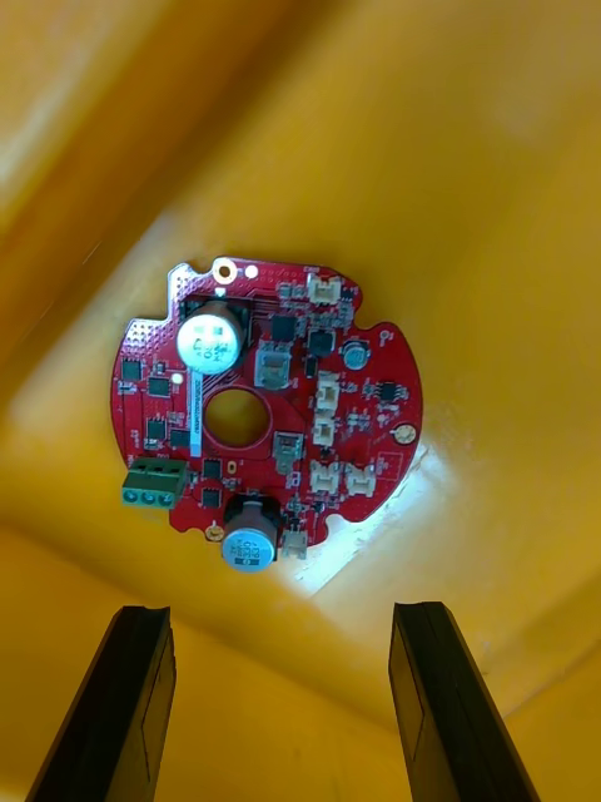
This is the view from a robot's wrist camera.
gripper aperture needed for the round red circuit board? Tell me briefly.
Answer: Probably around 3.6 in.
How far does the camera sit from the round red circuit board? Tell me briefly.
Answer: Close to 5.5 in.
